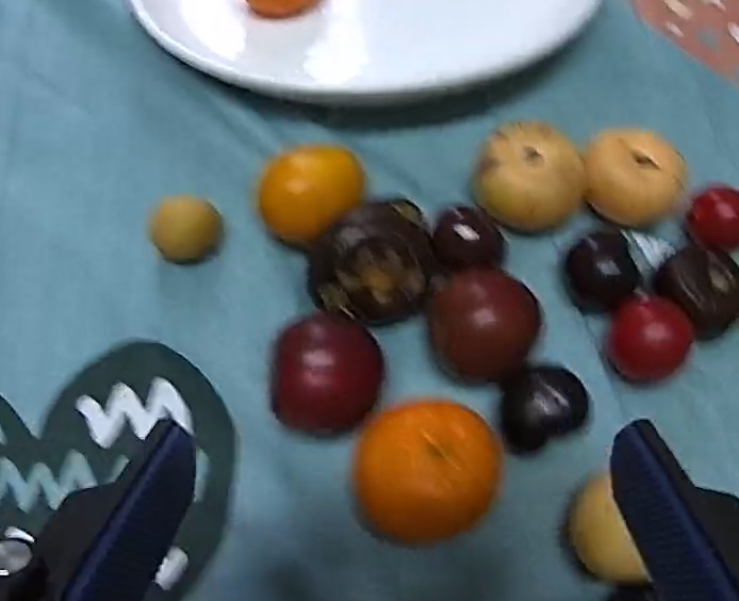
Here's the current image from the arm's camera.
camera-to-spot at (426, 308) distance (cm) = 23.5
real distance the spot at (271, 267) to the spot at (490, 207) (cm) = 8.9
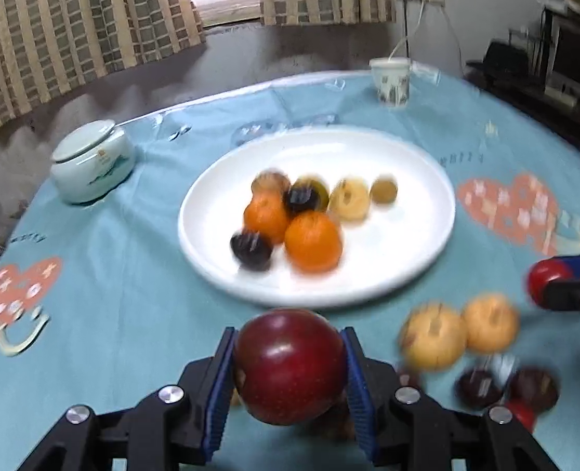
camera-to-spot at (386, 455) distance (cm) = 6.0
real distance the spot at (20, 161) to the spot at (80, 58) (cm) = 54.1
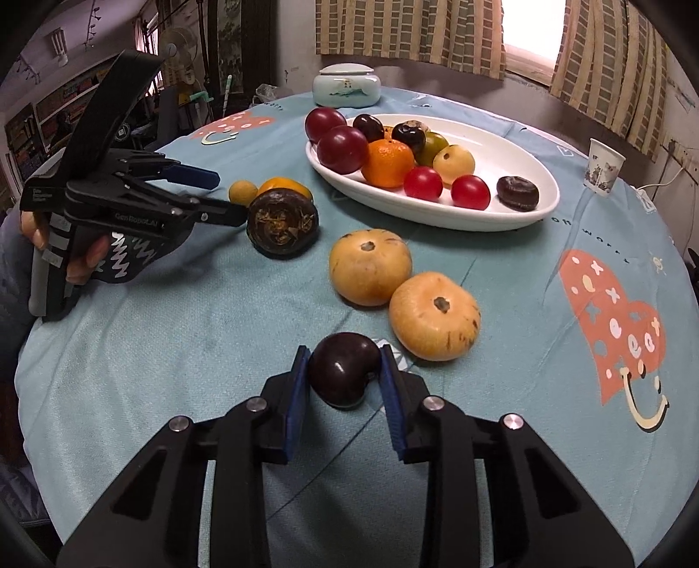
camera-to-spot at (337, 312) distance (cm) = 14.5
real distance the spot at (191, 417) to the spot at (455, 276) (cm) = 16.9
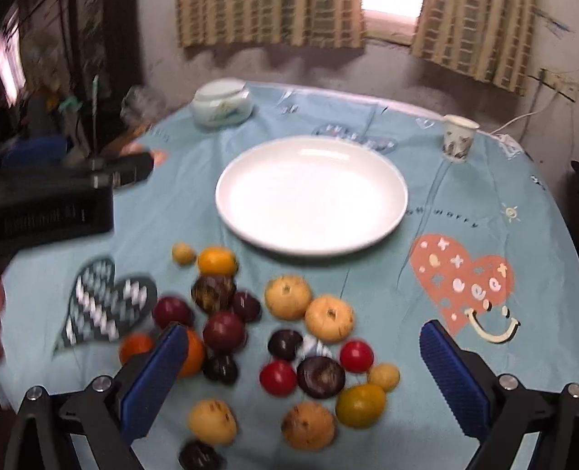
camera-to-spot at (474, 194) distance (cm) = 39.3
real distance the spot at (444, 361) to the spot at (270, 393) (cm) = 16.7
